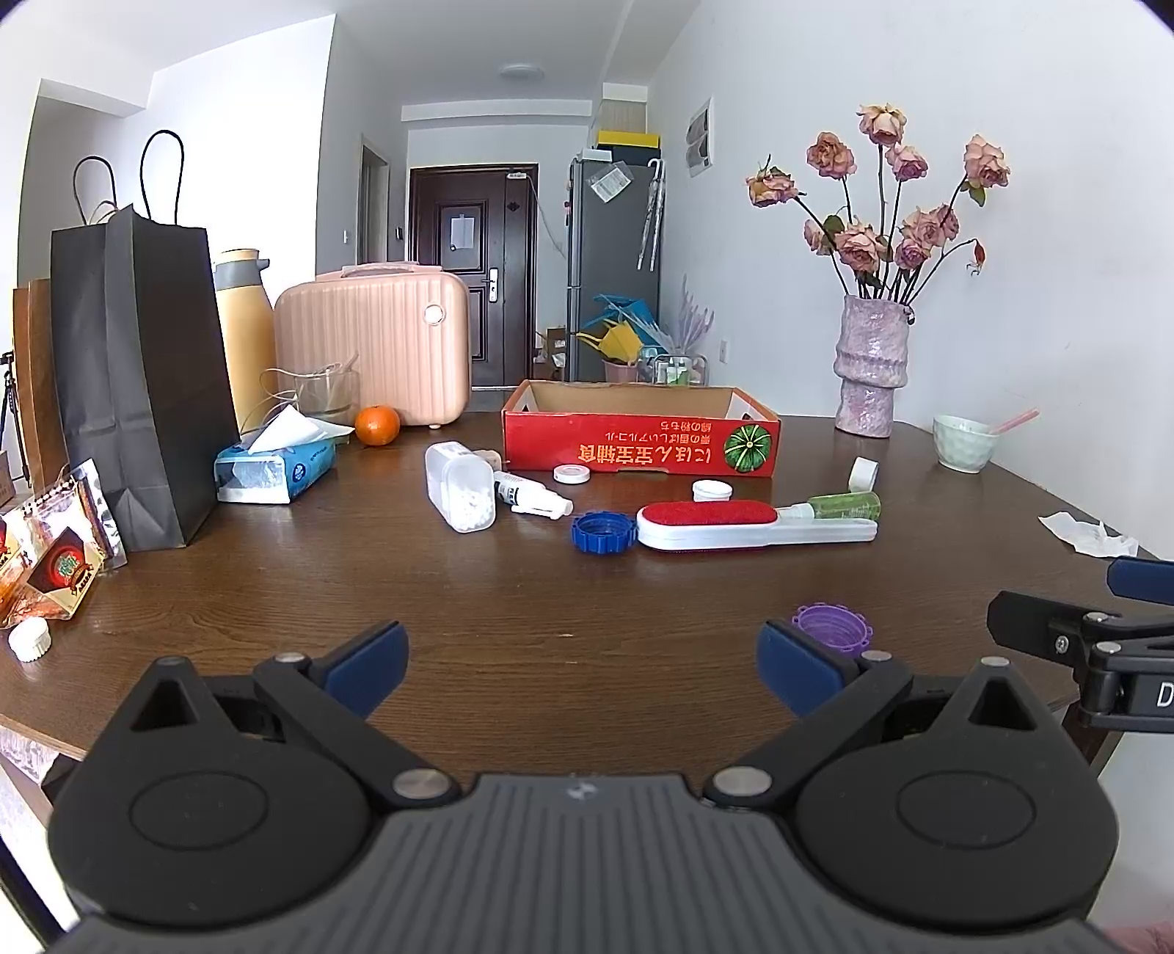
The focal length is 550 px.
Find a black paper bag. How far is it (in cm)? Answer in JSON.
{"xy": [133, 375], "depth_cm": 35.5}
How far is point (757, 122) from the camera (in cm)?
161.0
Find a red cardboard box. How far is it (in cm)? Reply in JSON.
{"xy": [640, 439], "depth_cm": 62.4}
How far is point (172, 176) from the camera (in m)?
2.159
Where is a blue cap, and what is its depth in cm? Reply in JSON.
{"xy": [604, 530], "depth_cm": 47.3}
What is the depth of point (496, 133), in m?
4.174
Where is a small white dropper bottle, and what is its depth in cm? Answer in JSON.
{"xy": [533, 501], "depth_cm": 51.5}
